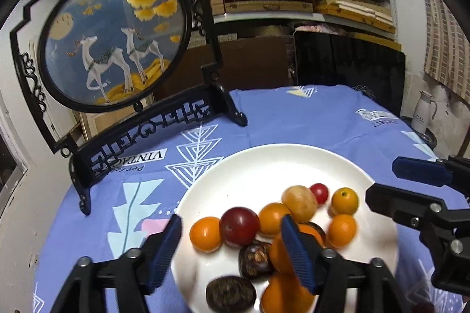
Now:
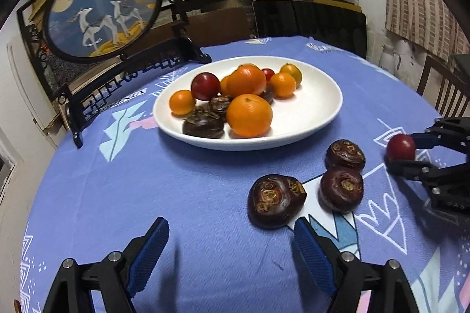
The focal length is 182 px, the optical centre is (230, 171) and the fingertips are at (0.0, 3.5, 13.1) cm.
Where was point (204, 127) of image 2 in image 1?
[232, 312]
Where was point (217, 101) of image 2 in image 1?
[252, 258]
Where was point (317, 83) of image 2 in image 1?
[375, 215]
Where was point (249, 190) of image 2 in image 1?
out of view
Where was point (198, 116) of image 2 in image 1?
[227, 297]
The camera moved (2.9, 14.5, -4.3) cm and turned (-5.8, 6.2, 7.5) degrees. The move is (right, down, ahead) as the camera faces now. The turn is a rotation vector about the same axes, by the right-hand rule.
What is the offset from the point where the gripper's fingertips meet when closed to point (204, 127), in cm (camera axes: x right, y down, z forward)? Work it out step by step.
In image 1: (232, 312)
Lens distortion: too large to triangulate
Estimated depth ~ 17.3 cm
Right of the camera ~ -2.6 cm
Down from the camera ~ -4.3 cm
From the fingertips = (right, down, depth) - fingertips = (-2.6, -4.3, 17.3) - (0.0, 3.5, 13.1) = (-2.6, -7.8, 4.2) cm
Between the fingers? no
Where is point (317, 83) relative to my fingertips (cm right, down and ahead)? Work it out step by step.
In image 1: (375, 215)
Lens distortion: too large to triangulate
Estimated depth ~ 23.0 cm
Right of the camera ~ 13.1 cm
Down from the camera ~ -13.3 cm
From the fingertips = (right, down, depth) - fingertips = (13.1, -13.3, 23.0) - (0.0, 3.5, 13.1) = (13.1, -16.8, 9.9) cm
Between the fingers? no
